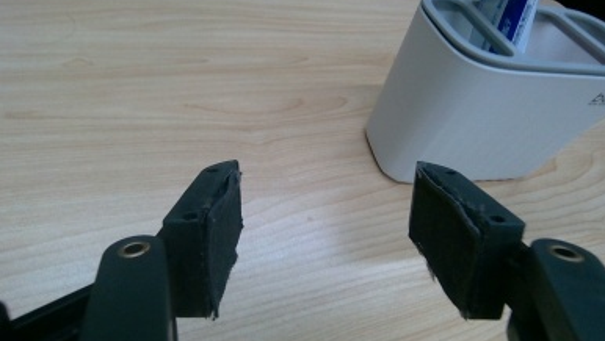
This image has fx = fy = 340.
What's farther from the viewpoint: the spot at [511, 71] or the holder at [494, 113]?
holder at [494, 113]

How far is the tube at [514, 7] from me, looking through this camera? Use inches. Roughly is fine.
7

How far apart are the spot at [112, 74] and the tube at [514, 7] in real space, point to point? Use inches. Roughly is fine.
11

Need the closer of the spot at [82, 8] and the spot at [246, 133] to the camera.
spot at [246, 133]

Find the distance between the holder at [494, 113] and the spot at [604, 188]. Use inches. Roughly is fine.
8

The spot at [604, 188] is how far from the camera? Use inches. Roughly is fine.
12

